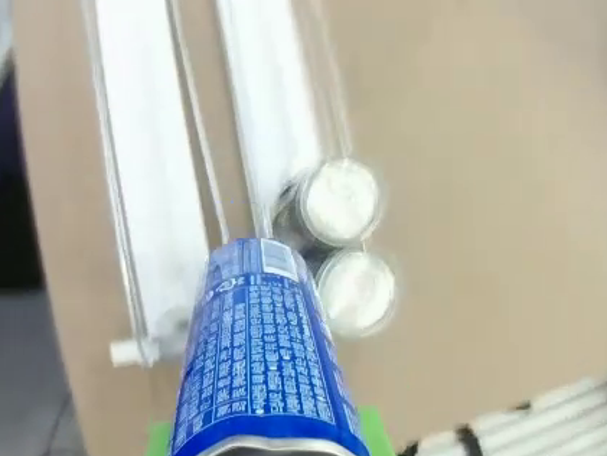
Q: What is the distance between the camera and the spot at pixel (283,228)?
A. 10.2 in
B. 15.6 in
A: B
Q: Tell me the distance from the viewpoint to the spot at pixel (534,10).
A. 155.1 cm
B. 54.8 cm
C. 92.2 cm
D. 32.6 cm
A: B
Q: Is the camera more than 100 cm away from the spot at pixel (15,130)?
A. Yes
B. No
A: B
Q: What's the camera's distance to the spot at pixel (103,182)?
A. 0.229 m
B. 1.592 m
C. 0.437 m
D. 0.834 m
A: C
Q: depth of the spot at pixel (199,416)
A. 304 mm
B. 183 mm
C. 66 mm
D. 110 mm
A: D
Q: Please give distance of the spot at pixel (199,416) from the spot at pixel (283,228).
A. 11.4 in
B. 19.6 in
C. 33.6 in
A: A
